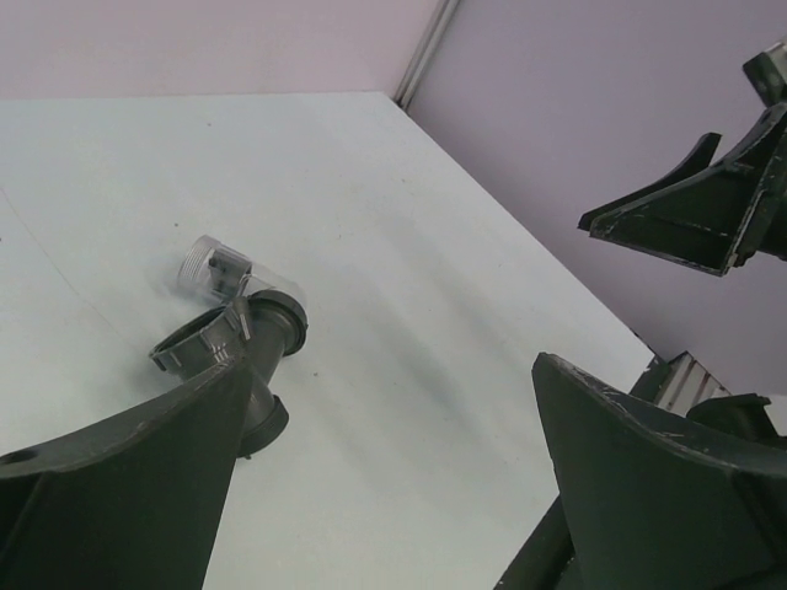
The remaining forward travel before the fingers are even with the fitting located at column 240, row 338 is 13.0 cm.
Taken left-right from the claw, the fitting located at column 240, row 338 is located 11.9 cm to the left.
